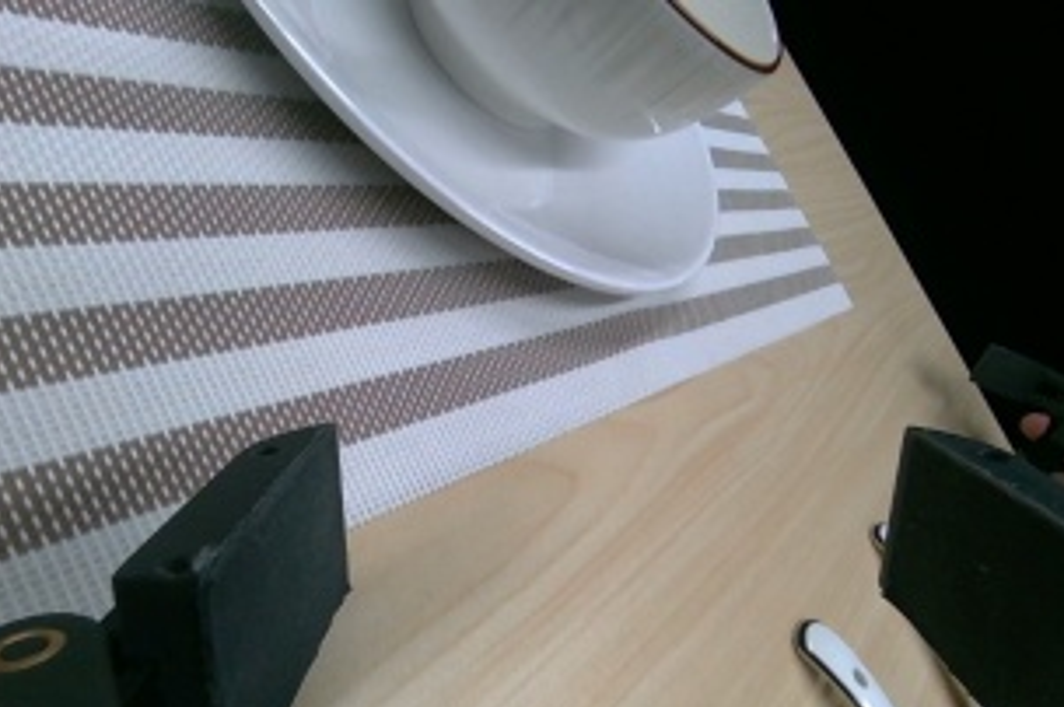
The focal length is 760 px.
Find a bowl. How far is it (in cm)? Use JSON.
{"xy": [603, 68], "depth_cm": 17.3}
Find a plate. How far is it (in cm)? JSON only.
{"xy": [596, 208], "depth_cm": 23.1}
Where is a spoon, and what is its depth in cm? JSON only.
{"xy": [820, 642], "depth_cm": 22.3}
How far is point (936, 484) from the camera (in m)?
0.089
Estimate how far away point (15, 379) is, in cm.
10.7
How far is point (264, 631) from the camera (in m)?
0.071
